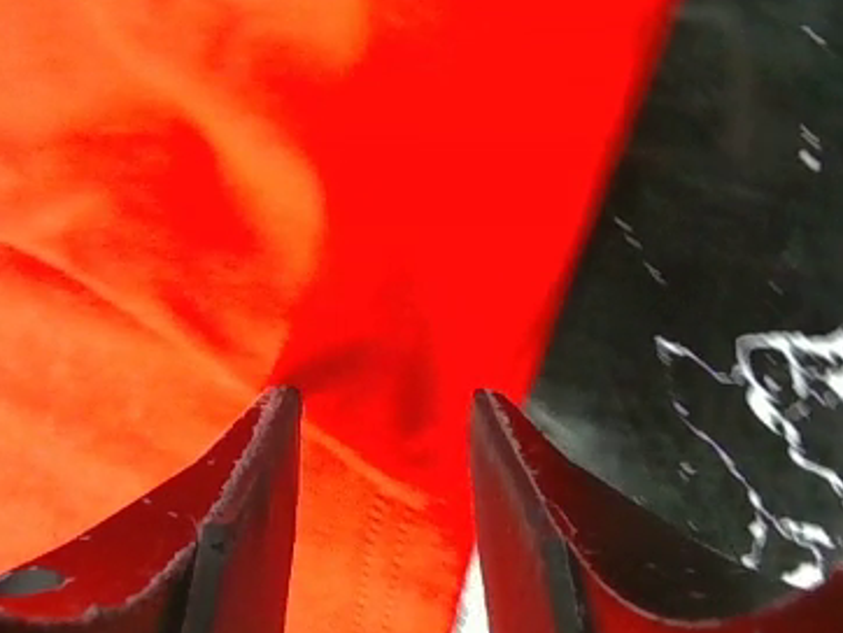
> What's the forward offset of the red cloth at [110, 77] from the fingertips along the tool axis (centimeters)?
5.4 centimeters
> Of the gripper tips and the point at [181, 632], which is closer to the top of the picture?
the gripper tips
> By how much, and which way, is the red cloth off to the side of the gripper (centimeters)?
left: 4.9 centimeters
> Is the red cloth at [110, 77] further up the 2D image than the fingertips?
yes
